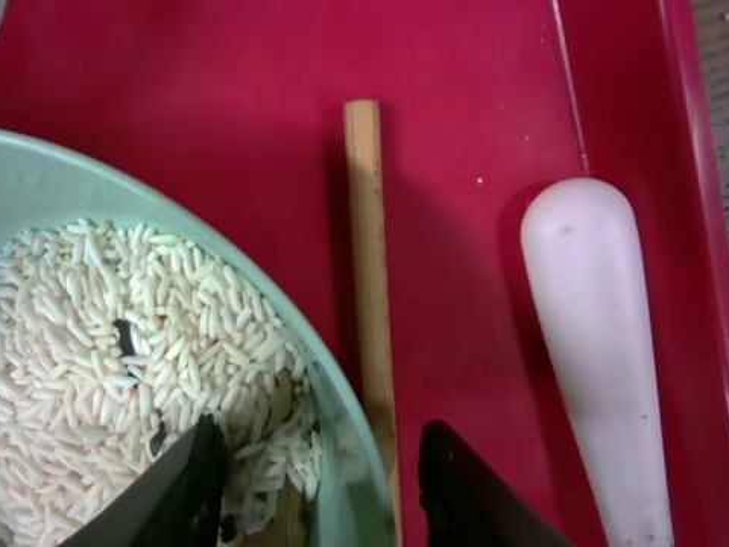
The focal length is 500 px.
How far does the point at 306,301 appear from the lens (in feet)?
0.350

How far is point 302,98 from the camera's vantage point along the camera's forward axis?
100mm

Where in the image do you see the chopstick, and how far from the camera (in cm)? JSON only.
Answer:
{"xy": [366, 274], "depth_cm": 10.0}

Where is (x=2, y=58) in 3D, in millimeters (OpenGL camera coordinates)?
(-74, 44, -94)

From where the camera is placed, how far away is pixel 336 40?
98 millimetres

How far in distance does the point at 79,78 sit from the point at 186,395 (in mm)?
68

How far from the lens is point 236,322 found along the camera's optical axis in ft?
0.317

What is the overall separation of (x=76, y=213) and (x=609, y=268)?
105 millimetres

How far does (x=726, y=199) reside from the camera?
0.367ft

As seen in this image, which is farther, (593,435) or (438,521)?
(593,435)

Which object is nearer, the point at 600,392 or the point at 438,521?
the point at 438,521

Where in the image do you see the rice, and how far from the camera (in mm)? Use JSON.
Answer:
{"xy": [96, 365], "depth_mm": 94}

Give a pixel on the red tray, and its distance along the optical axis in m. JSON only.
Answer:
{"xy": [217, 76], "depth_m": 0.098}

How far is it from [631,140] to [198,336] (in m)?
0.092

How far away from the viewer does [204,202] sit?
0.102 metres

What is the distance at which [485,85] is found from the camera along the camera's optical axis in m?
0.102

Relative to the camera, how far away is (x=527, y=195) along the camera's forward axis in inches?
4.17

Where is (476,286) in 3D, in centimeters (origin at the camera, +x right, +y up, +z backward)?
(2.4, -0.3, -10.9)
